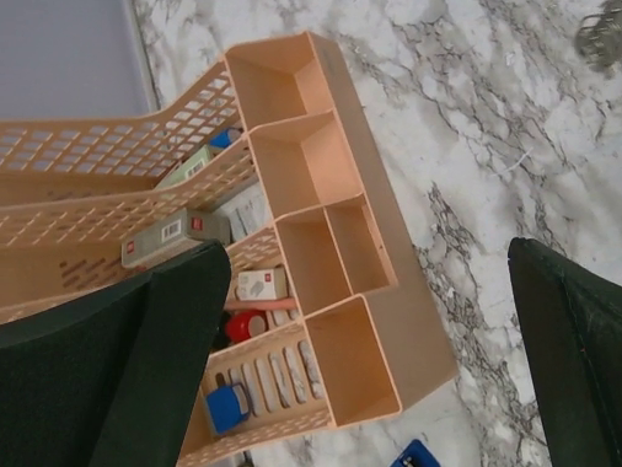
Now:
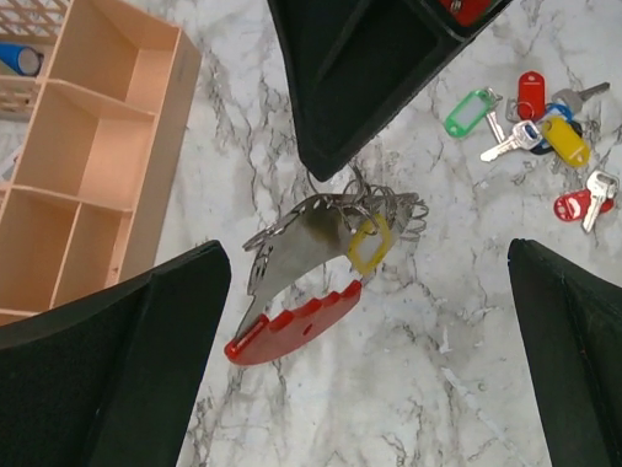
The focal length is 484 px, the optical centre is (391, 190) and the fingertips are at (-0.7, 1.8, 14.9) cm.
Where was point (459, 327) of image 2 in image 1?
out of view
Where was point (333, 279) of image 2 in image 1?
[565, 147]
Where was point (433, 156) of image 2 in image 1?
out of view
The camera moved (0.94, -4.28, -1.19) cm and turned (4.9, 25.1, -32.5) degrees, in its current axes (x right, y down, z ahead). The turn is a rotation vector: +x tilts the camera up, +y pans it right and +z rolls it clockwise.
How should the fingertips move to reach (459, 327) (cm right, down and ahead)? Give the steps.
In image 1: out of view, so can't triangulate
Depth ≈ 36.7 cm
Right of the camera = (x − centre x) × depth / focal length = (459 − 391) × 36.7 / 484 = 5.2 cm
Down from the camera = (y − centre y) × depth / focal length = (327 − 190) × 36.7 / 484 = 10.4 cm
From the fingertips = (right, down, depth) − fingertips = (5.2, 10.4, 36.7) − (-0.7, 1.8, 14.9) = (5.9, 8.6, 21.8) cm
Between the fingers? no
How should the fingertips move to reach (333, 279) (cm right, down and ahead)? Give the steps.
In image 1: (565, 147)
Lens distortion: small
With the camera's turn undone = (565, 147) rotated by (-4.9, -25.1, 32.5) degrees = (341, 226)
Shift in y = 226 − 279 = -53 px
Pixels from centre = 226 − 190 = 36 px
Depth = (focal length × move down − pixels from centre × move ahead) / shift = (484 × (-4.28) − 36 × (-1.19)) / (-53) = (-2071.52 − (-42.84)) / (-53) = -2028.68 / (-53) = 38.3 cm
Right of the camera = (x − centre x) × depth / focal length = (333 − 391) × 38.3 / 484 = -4.6 cm
Down from the camera = (y − centre y) × depth / focal length = (279 − 190) × 38.3 / 484 = 7.0 cm
From the fingertips = (right, down, depth) − fingertips = (-4.6, 7.0, 38.3) − (-0.7, 1.8, 14.9) = (-3.9, 5.2, 23.4) cm
Between the fingers? no
